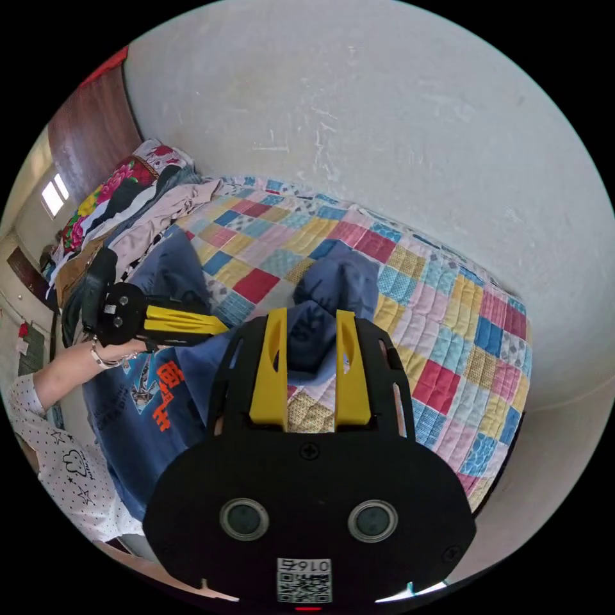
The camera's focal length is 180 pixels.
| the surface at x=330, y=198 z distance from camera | 42 cm |
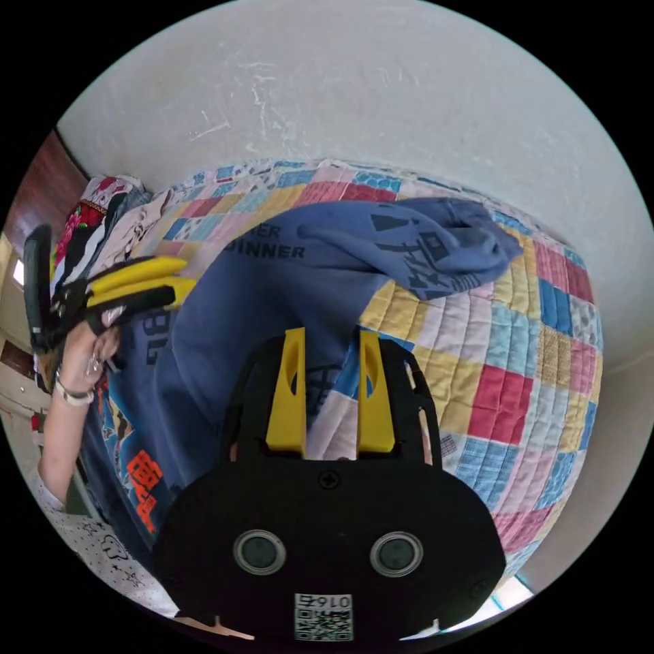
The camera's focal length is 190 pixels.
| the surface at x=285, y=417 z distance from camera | 7 cm |
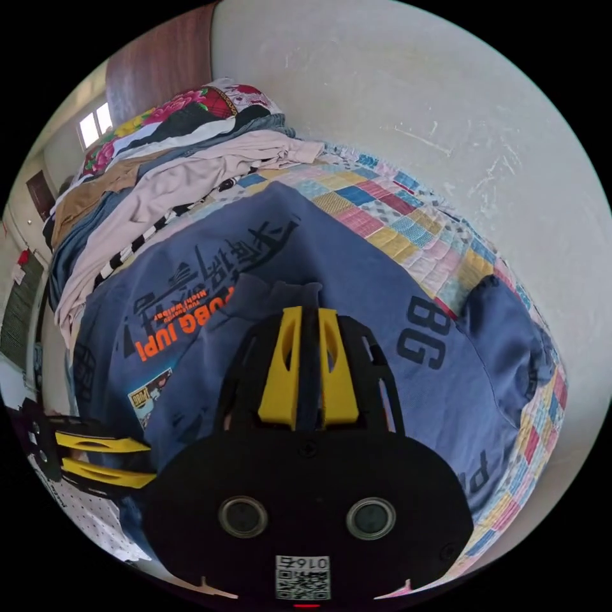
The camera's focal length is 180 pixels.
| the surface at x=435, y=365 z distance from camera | 16 cm |
